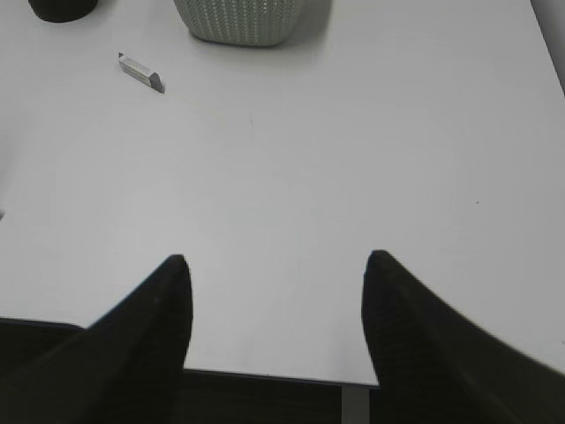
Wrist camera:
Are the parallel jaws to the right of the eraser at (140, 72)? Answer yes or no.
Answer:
yes
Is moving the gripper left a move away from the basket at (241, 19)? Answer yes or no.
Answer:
no
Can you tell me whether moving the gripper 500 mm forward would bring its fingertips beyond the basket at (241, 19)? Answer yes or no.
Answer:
yes
